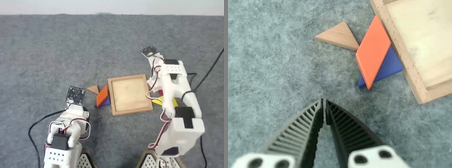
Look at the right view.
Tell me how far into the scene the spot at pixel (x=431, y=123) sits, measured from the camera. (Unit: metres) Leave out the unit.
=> 0.138
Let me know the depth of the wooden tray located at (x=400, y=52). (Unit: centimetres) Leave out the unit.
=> 13.8
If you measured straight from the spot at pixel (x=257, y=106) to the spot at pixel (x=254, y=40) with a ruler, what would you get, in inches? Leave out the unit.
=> 2.4
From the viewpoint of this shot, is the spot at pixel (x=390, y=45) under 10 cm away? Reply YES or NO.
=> NO
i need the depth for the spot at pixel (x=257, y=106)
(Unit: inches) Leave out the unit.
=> 5.3
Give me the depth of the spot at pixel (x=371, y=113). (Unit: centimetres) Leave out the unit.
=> 13.8
